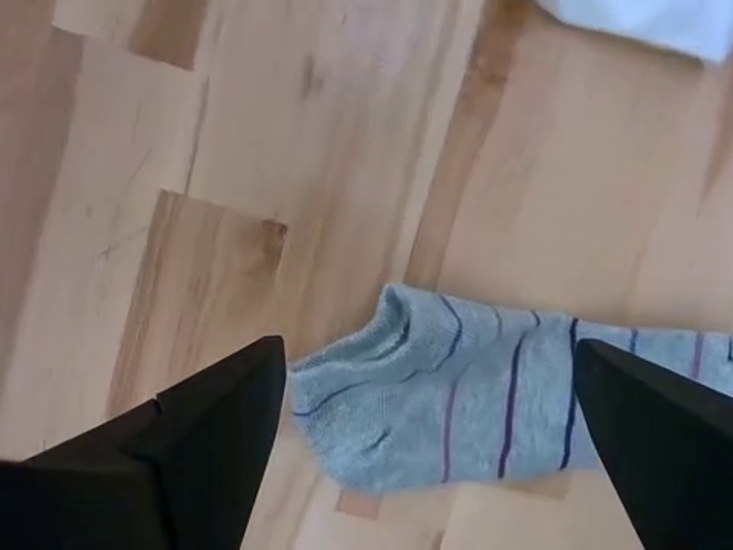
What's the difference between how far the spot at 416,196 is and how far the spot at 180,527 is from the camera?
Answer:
131 millimeters
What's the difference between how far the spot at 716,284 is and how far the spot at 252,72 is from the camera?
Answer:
29 millimeters
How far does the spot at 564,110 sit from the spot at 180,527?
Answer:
198 millimeters
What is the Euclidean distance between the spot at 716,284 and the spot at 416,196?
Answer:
143 millimeters
